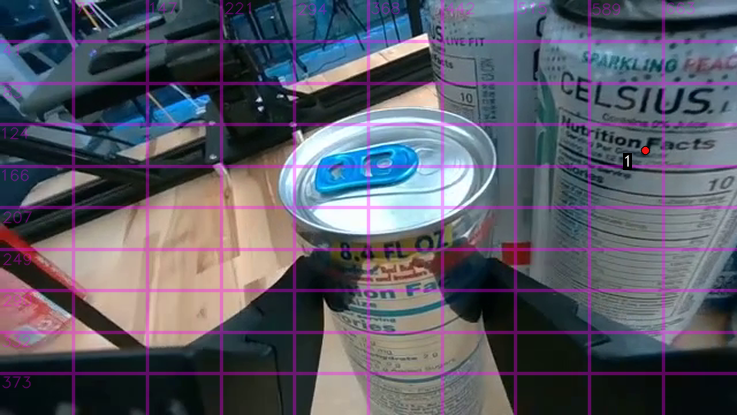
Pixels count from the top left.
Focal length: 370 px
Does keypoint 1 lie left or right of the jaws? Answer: right
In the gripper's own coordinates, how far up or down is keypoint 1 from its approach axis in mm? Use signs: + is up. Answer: +39
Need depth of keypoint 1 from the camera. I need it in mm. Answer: 82
